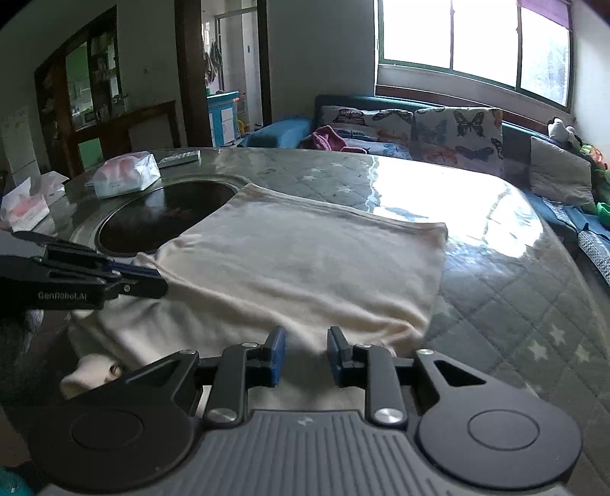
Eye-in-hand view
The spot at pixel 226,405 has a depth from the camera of 6.0 centimeters.
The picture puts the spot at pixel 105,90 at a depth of 229.1 centimeters.
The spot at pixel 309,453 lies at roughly 4.5 centimeters from the camera.
